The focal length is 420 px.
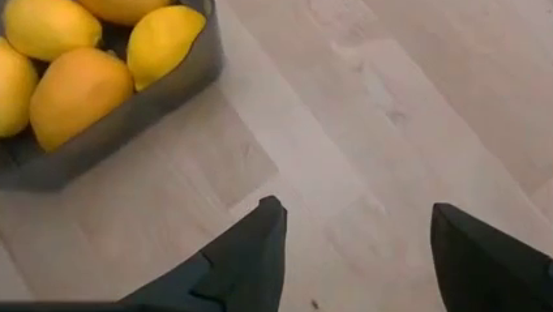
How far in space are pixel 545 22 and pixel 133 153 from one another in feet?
1.16

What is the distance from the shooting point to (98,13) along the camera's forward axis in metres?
0.32

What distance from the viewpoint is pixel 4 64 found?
30.8cm

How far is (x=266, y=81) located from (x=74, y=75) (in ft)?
0.44

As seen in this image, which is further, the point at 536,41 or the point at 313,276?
the point at 536,41

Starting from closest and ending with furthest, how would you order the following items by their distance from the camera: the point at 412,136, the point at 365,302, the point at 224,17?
the point at 365,302 → the point at 412,136 → the point at 224,17

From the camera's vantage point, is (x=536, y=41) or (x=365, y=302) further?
(x=536, y=41)

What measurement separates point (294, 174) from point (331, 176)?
29mm

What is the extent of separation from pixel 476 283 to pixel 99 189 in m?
0.30

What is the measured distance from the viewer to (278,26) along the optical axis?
34.9 cm

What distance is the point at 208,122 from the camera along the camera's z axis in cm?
33.5

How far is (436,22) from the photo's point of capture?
33.7cm

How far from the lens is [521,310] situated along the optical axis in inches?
2.52

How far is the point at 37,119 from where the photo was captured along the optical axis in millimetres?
294

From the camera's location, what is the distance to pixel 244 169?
0.32m

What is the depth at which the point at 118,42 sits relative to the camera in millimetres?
346

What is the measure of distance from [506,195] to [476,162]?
0.107ft

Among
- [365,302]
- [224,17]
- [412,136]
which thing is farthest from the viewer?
[224,17]

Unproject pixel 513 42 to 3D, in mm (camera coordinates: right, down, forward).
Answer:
(198, -95, 327)

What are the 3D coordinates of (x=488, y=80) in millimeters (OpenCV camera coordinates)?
(172, -61, 322)

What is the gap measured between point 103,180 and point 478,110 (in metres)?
0.29

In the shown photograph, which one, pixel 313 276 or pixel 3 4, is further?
pixel 3 4

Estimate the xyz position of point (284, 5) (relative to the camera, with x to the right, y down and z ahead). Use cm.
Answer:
(0.8, -12.7, 35.3)
